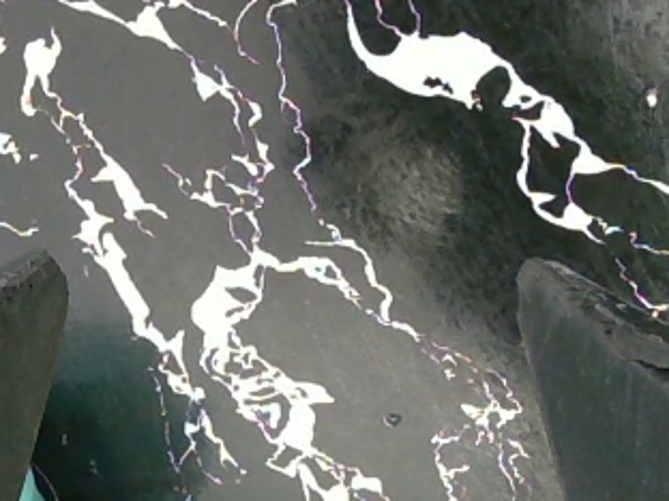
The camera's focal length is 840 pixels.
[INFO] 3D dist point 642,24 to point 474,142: 0.041 meters
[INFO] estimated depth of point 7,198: 0.225 meters
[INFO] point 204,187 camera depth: 0.204 meters
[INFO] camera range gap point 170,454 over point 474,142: 0.051 meters
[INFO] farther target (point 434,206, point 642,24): Point 434,206
